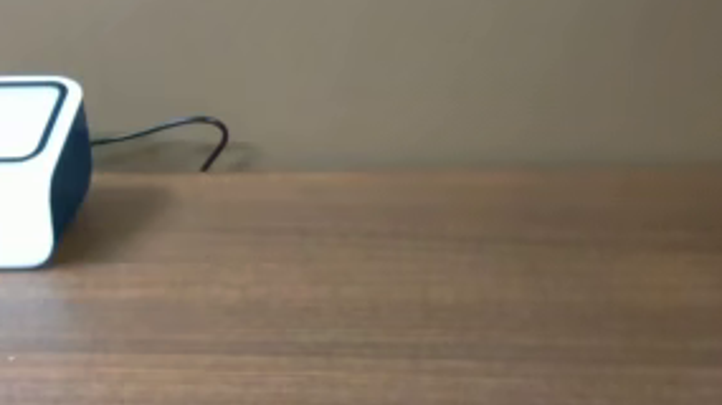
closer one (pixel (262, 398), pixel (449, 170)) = Pixel (262, 398).
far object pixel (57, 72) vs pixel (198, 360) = Pixel (57, 72).
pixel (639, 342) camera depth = 16.7 inches.
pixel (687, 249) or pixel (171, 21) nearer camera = Pixel (687, 249).
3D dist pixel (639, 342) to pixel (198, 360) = 8.9 inches.
